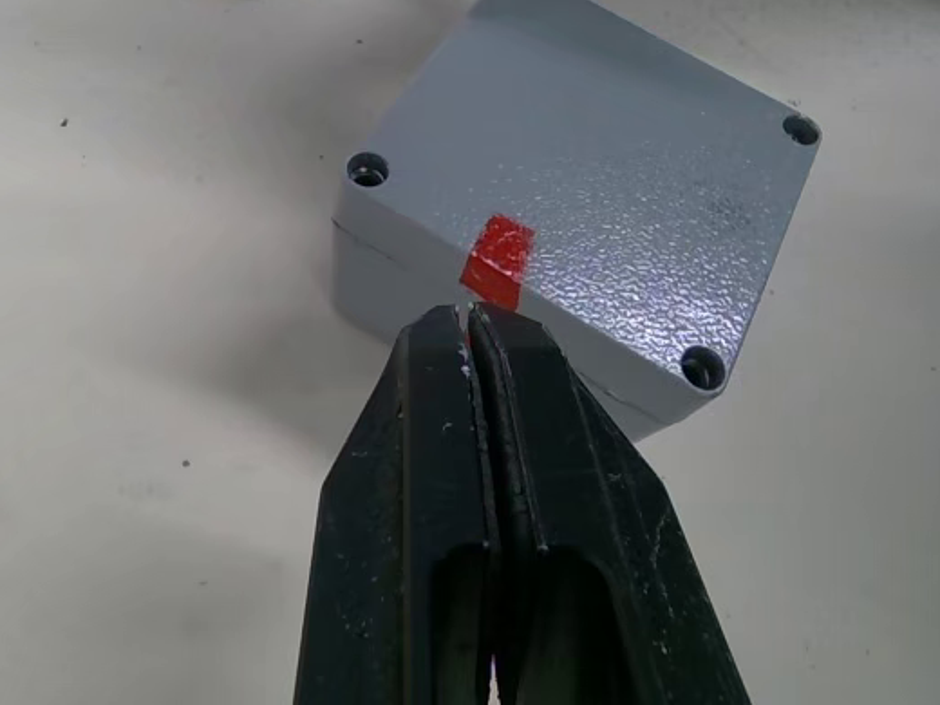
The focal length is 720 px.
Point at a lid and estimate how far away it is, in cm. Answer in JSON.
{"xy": [611, 179], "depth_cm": 13.7}
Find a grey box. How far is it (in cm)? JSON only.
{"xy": [396, 281], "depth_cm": 14.5}
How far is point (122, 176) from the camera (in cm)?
18.8
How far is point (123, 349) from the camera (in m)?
0.166
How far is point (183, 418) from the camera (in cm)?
16.0
